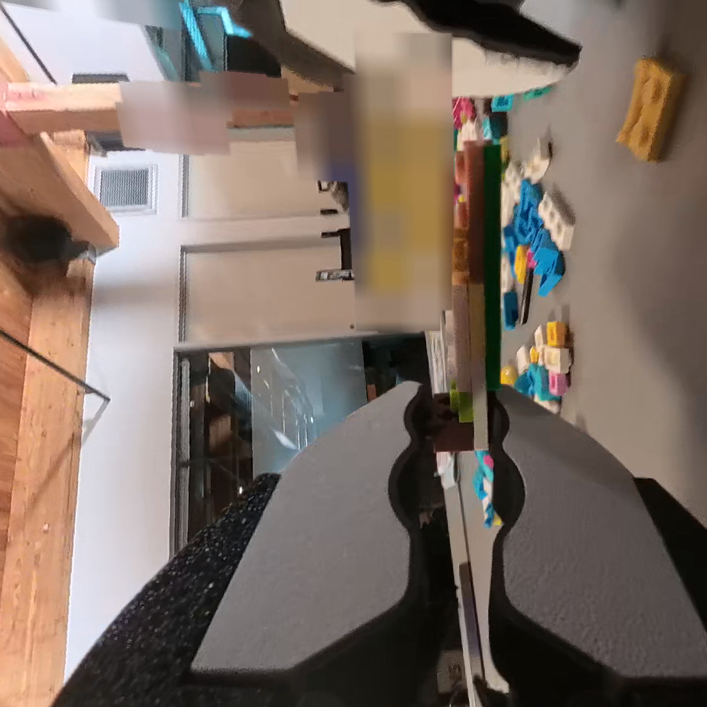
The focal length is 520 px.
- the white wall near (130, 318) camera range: 15.5 feet.
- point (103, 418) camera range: 14.3 feet.
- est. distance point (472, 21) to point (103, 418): 15.3 feet.
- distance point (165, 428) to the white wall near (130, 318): 3.3 feet.
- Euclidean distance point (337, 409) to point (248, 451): 2.5 feet.
